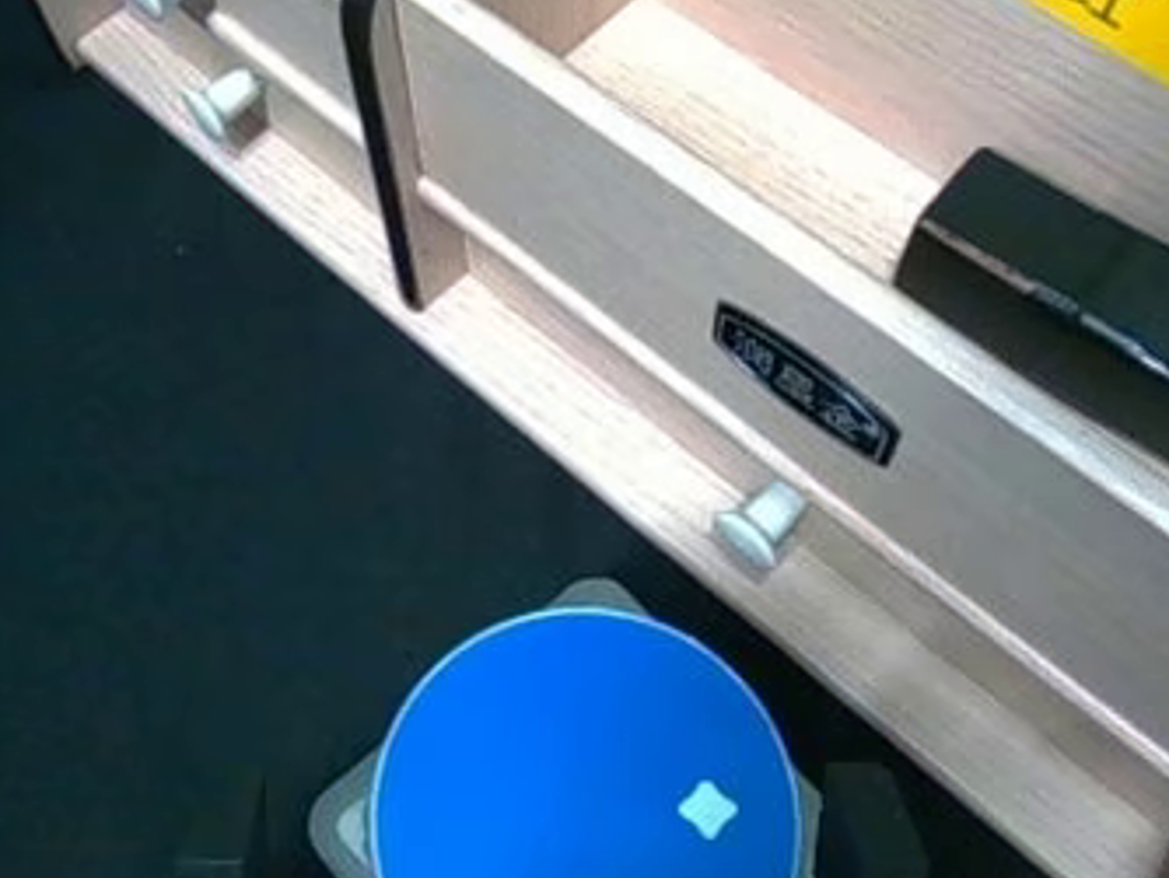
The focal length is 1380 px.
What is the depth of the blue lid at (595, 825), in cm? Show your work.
Actual span ≈ 5.3 cm
Edge pixels: (372, 825), (799, 825)
Apparent span = 799 - 372 = 427 px
Depth = focal length · actual span / apparent span = 1380 · 5.3 / 427 = 17.1 cm
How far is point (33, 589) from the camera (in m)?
0.252
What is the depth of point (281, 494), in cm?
25.7
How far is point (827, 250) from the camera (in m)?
0.169
